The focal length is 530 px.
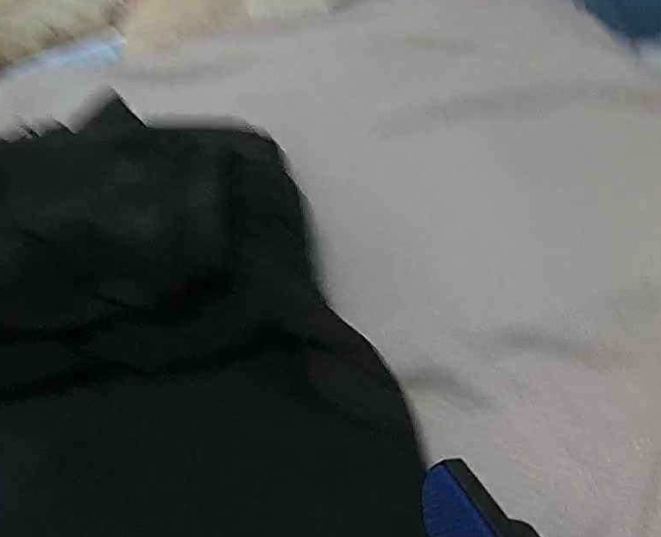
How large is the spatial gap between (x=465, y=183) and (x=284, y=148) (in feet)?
0.57

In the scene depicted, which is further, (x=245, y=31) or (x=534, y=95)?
(x=245, y=31)

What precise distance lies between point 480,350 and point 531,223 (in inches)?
5.38

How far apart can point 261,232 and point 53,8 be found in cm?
102.0

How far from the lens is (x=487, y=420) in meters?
0.28

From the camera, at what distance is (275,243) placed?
0.33m

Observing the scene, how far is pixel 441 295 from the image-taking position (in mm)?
349

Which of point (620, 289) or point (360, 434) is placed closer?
point (360, 434)

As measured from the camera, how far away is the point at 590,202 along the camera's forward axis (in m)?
0.41

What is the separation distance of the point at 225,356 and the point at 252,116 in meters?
0.34

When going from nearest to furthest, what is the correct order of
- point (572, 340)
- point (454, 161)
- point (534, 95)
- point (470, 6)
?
point (572, 340) → point (454, 161) → point (534, 95) → point (470, 6)

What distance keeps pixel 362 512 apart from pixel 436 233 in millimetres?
227

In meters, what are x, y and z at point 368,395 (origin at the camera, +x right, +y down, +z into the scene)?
(0.020, 0.064, 0.265)

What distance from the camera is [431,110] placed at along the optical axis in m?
0.52

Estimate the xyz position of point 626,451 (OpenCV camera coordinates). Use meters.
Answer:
(0.176, 0.096, 0.258)

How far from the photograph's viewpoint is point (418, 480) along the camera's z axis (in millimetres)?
236

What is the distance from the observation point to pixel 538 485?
0.823 feet

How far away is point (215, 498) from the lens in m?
0.23

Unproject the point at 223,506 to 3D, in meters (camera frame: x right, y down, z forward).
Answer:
(-0.045, 0.109, 0.222)

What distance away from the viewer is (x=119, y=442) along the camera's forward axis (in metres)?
0.24

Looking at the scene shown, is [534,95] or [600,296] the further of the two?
[534,95]

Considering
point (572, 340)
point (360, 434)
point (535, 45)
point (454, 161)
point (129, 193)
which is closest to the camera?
point (360, 434)

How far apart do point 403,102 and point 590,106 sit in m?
0.21
